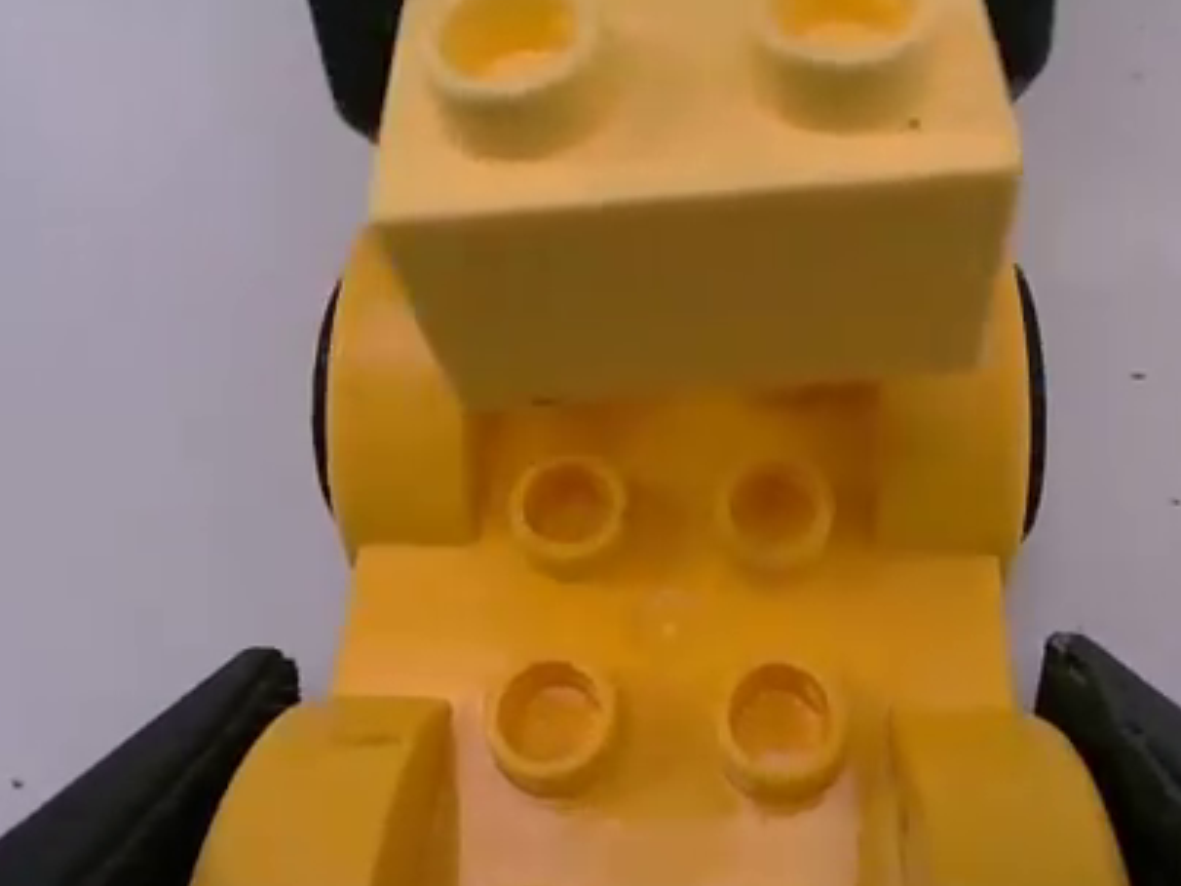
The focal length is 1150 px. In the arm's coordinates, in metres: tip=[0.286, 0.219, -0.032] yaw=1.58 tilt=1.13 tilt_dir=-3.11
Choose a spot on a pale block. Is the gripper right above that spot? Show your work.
Pale block: at (694, 261)
Spot straight below the gripper: (660, 708)
Gap right in the image ≈ 0.005 m
Gap up in the image ≈ 0.006 m
Image right, in the arm's axes = (cos(yaw), sin(yaw)) = (cos(1.58), sin(1.58)) = (-0.009, 1.000)
Image up, in the arm's axes = (-sin(yaw), cos(yaw)) = (-1.000, -0.009)
Move = gap right * image right + gap up * image up = 0.005 * (-0.009, 1.000) + 0.006 * (-1.000, -0.009) = (-0.006, 0.005) m
Goal = tip + move = (0.286, 0.219) + (-0.006, 0.005) = (0.280, 0.224) m
Distance to move = sqrt((-0.006)^2 + 0.005^2) = 0.008 m
Lined up (within 0.02 m)? 0.008 < 0.02, so yes
